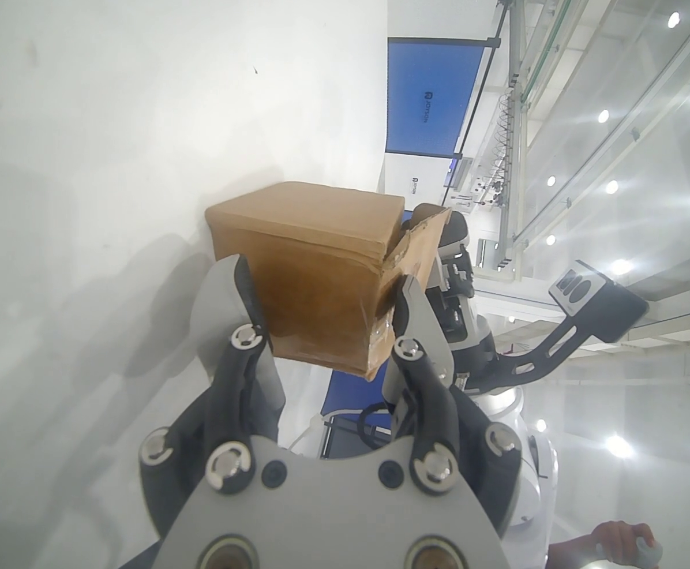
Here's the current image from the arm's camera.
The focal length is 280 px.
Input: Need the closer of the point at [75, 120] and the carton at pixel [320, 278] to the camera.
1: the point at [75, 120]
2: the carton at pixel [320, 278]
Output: 1
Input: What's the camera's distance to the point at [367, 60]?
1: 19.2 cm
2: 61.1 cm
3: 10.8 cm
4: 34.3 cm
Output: 4
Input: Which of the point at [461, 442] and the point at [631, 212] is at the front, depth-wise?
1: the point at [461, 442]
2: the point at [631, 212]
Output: 1
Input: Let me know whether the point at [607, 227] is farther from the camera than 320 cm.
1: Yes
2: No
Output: 1
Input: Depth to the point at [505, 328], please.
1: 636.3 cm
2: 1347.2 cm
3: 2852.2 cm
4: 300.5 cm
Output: 1
